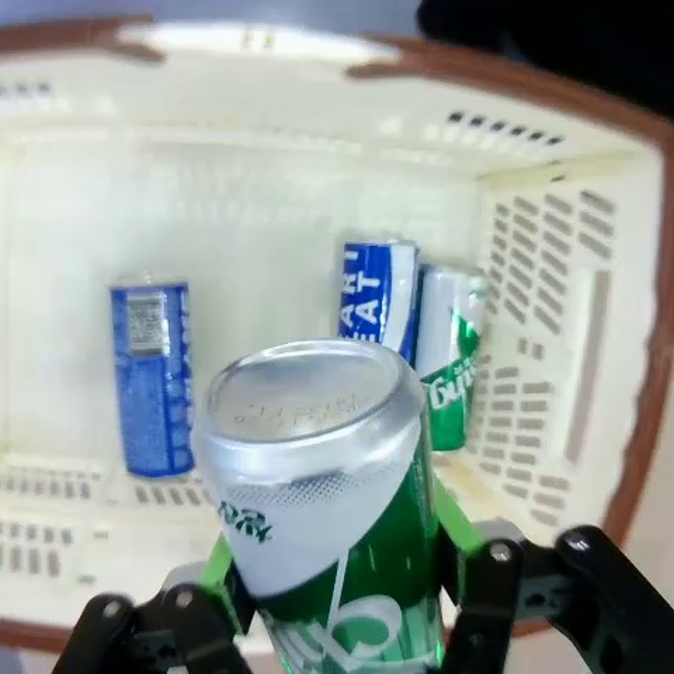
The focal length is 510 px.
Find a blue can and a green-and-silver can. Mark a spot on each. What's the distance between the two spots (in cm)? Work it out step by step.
Blue can: pixel (153, 372), depth: about 30.7 cm
Green-and-silver can: pixel (455, 355), depth: about 33.4 cm
Offset across the image: about 19.7 cm
Depth offset = 33.4 - 30.7 = 2.7 cm
Distance = sqrt(offset across the image^2 + depth offset^2) = sqrt(19.7^2 + 2.7^2) = 19.9 cm
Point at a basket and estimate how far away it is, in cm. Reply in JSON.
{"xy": [591, 353], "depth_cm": 23.3}
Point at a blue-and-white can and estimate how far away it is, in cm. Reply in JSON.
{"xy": [378, 298], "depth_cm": 31.5}
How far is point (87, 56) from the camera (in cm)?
14.3
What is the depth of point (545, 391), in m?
0.277
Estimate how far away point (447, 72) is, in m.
0.154
